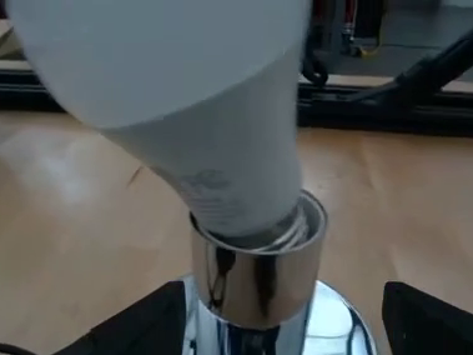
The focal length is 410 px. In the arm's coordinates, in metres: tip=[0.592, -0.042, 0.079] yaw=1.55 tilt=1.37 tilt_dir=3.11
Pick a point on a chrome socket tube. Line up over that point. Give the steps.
Chrome socket tube: at (256, 300)
Spot straight below the gripper: (283, 298)
Offset right in the picture ≈ -0.007 m
Offset up in the picture ≈ 0.000 m
Picture right, in the arm's axes = (cos(yaw), sin(yaw)) = (cos(1.55), sin(1.55)) = (0.021, 1.000)
Picture up, in the arm's axes = (-sin(yaw), cos(yaw)) = (-1.000, 0.021)
Move = offset right · picture right + offset up · picture up = -0.007 · (0.021, 1.000) + 0.000 · (-1.000, 0.021) = (0.000, -0.007) m
Goal = tip + move = (0.592, -0.042) + (0.000, -0.007) = (0.592, -0.049) m
Length of the move = √(0.000² + (-0.007)²) = 0.007 m
Already lined up (within 0.02 m)? 0.007 < 0.02, so yes
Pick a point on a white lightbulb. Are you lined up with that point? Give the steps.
White lightbulb: at (182, 88)
Spot straight below the gripper: (283, 298)
Offset right in the picture ≈ -0.024 m
Offset up in the picture ≈ -0.010 m, after correcting for the viewing angle (in raw pixels, the point is above the landing spot)
Picture right, in the arm's axes = (cos(yaw), sin(yaw)) = (cos(1.55), sin(1.55)) = (0.021, 1.000)
Picture up, in the arm's axes = (-sin(yaw), cos(yaw)) = (-1.000, 0.021)
Move = offset right · picture right + offset up · picture up = -0.024 · (0.021, 1.000) + (-0.010) · (-1.000, 0.021) = (0.009, -0.024) m
Goal = tip + move = (0.592, -0.042) + (0.009, -0.024) = (0.601, -0.066) m
Length of the move = √(0.009² + (-0.024)²) = 0.026 m
Lined up (within 0.02 m)? 0.026 ≥ 0.02, so no
